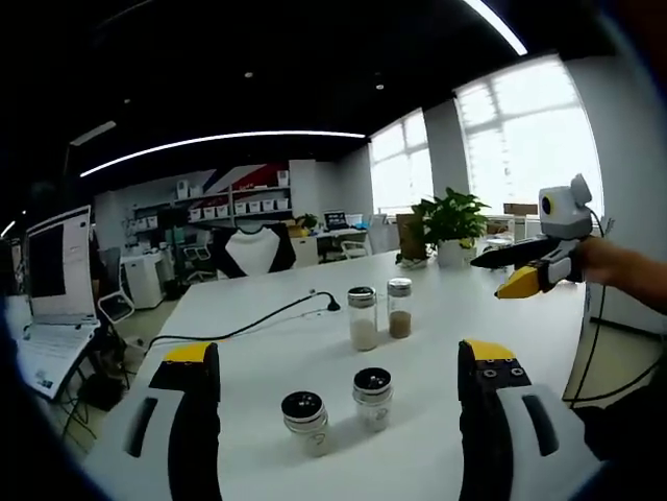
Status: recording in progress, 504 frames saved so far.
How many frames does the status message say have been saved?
The status message says 504 frames have been saved.
whats closer to the camera pixel (329, 374) or pixel (248, 251)
Tell me briefly.
The closer one is pixel (329, 374).
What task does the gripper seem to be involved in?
Handling or arranging small shaker jars
How far does pixel (271, 200) lie from the point of view of this shot? Roughly is fine. Tell me briefly.
488 centimeters, roughly.
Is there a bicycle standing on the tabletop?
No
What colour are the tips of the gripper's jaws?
Yellow and black
Pick the nearer of the large white table at (261, 343) and the potted plant at (451, 225). Tell me briefly.
Closer: the large white table
